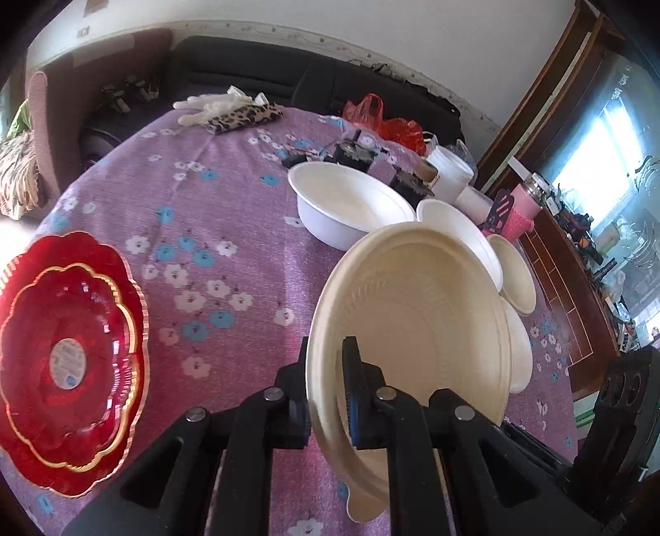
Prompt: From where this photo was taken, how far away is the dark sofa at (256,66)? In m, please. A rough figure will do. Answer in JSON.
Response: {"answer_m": 0.95}

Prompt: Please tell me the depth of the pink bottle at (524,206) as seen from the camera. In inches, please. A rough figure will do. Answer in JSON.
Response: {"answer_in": 14}

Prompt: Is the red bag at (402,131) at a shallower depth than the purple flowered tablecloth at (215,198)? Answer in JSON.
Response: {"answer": false}

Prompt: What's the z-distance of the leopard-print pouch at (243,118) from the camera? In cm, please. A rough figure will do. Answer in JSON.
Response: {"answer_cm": 38}

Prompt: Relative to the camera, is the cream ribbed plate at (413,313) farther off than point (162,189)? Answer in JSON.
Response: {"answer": false}

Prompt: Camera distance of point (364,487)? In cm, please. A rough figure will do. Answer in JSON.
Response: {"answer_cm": 7}

